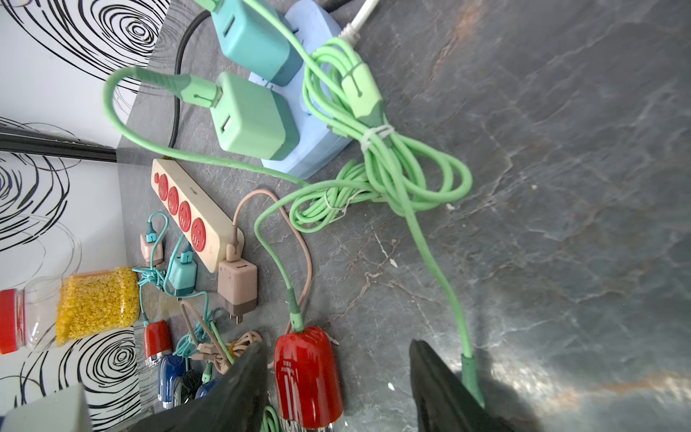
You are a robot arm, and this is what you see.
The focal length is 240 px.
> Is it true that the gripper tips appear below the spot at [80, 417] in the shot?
Nope.
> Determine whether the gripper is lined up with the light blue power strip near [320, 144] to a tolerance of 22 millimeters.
nope
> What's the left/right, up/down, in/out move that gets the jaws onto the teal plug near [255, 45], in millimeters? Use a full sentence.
The three-part move needed to put the fingertips on the teal plug near [255, 45] is 49 millimeters left, 107 millimeters up and 104 millimeters forward.
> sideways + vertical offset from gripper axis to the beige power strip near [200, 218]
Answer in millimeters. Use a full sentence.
Aligning the claw with the beige power strip near [200, 218] in the gripper's own frame takes 161 millimeters left and 41 millimeters down.
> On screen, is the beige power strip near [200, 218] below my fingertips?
Nope.
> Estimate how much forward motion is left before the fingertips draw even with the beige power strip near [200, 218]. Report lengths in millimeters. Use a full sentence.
Along where the gripper points, the separation between its tips and the beige power strip near [200, 218] is 185 millimeters.
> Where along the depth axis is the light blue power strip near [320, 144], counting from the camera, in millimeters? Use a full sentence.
The depth of the light blue power strip near [320, 144] is 164 millimeters.
